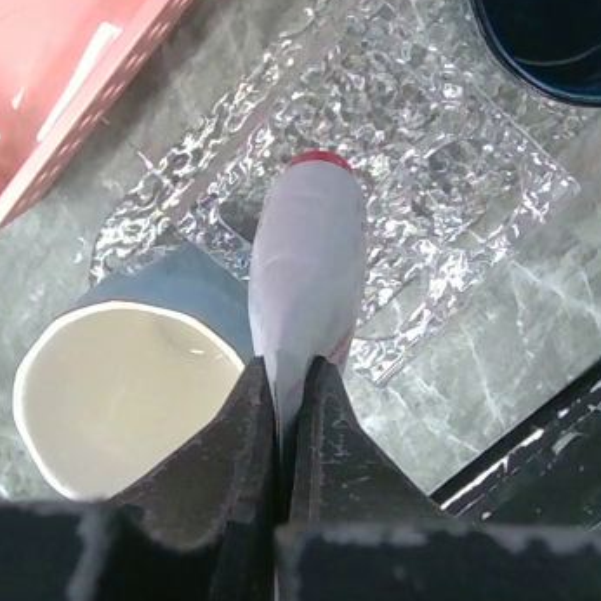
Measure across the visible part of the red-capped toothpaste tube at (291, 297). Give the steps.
Real size ≈ 2.4 cm
Endpoints: (250, 293), (360, 304)
Size in the image = √((360 − 250)² + (304 − 293)²) = 111 px
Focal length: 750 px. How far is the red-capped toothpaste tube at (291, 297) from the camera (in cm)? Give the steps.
Depth = focal length × real size / size in the image = 750 × 2.4 / 111 = 16.2 cm
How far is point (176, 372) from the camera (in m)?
0.335
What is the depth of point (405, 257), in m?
0.343
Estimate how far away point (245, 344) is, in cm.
24.1
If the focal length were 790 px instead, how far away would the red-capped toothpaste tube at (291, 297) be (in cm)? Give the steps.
Depth = focal length × real size / size in the image = 790 × 2.4 / 111 = 17.1 cm
